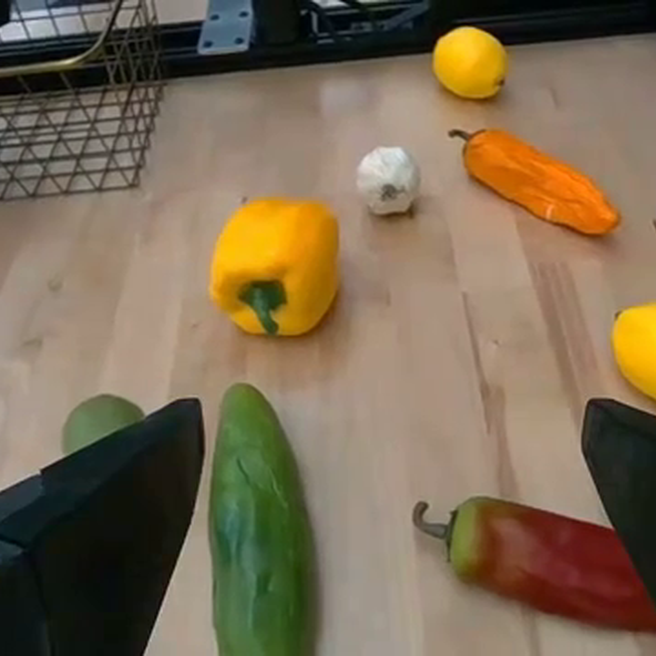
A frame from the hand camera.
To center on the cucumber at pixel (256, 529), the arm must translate left.
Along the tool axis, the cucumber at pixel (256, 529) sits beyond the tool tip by 5 inches.
